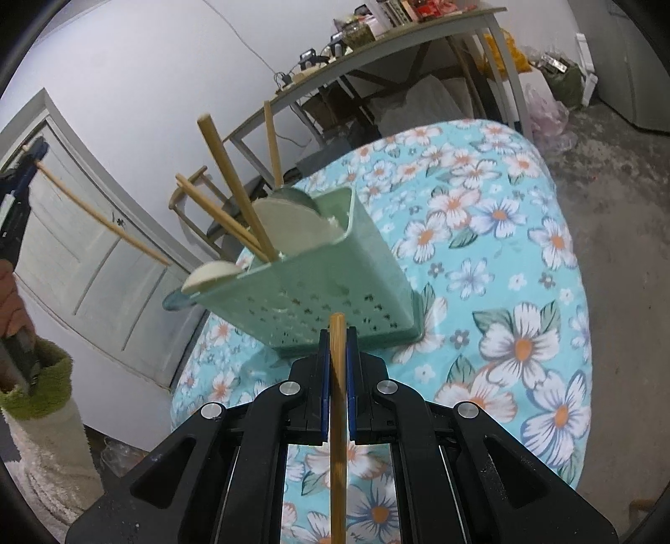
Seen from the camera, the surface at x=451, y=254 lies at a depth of 24.8 cm.
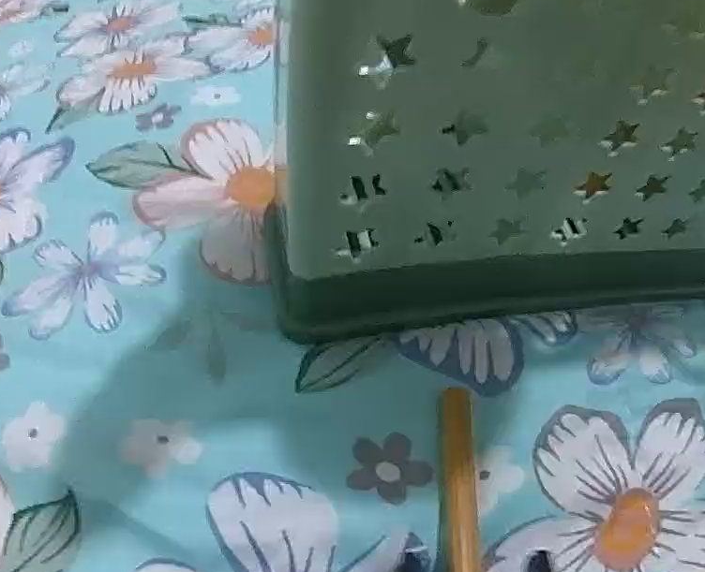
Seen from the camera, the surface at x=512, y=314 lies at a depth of 15.5 cm.
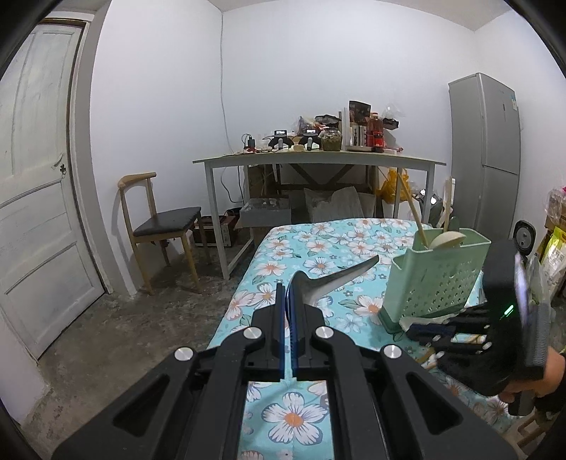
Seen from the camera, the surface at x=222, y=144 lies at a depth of 214.1 cm.
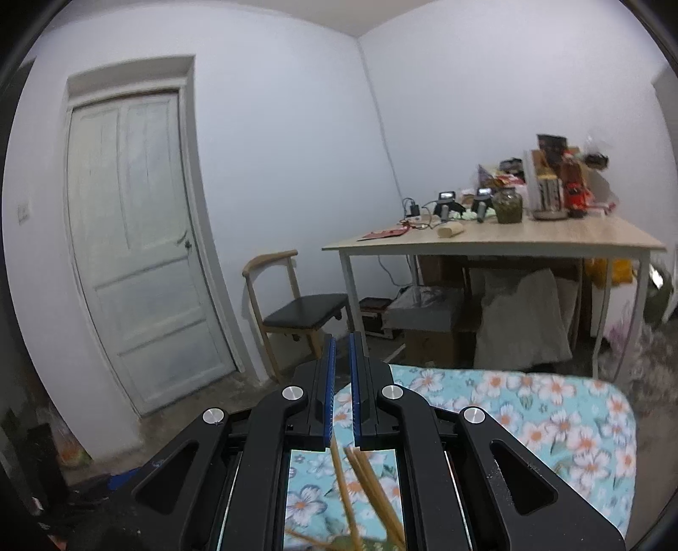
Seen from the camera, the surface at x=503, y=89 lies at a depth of 124.6 cm.
